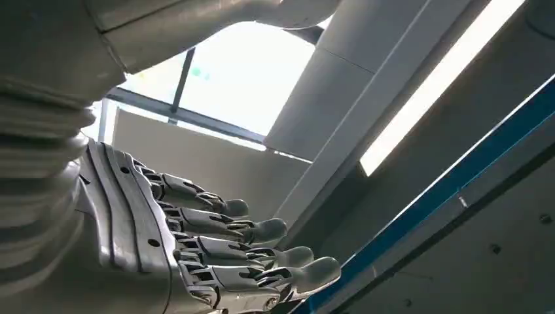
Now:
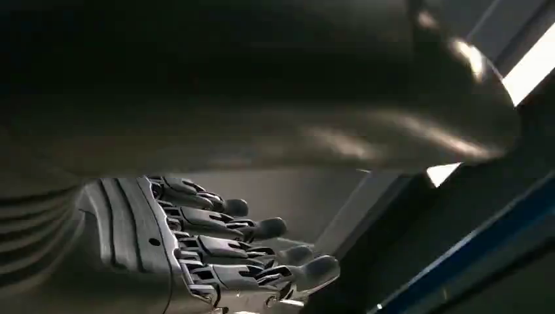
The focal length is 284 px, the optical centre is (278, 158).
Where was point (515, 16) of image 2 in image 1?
[430, 27]
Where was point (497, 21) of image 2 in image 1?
[417, 30]
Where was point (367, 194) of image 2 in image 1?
[308, 186]
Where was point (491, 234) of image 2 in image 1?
[408, 216]
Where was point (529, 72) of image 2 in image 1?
[438, 76]
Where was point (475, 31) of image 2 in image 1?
[399, 37]
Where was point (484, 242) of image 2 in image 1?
[403, 223]
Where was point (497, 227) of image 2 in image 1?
[412, 210]
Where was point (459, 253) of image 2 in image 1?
[383, 235]
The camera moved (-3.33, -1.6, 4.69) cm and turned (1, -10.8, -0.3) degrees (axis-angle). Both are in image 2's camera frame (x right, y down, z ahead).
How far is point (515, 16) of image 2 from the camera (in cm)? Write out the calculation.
Same point in image 1: (430, 27)
Lens distortion: small
Corrected for the turn = (430, 27) rotated by (-1, 10.8, 0.3) degrees = (507, 17)
Disparity in x = 507 − 515 = -8 px, too small to triangulate
Estimated depth ≈ 227.5 cm
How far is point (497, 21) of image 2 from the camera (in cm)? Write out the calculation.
Same point in image 1: (417, 30)
Lens distortion: small
Corrected for the turn = (417, 30) rotated by (-1, 10.8, 0.3) degrees = (490, 22)
Disparity in x = 490 − 497 = -7 px, too small to triangulate
Estimated depth ≈ 231.5 cm
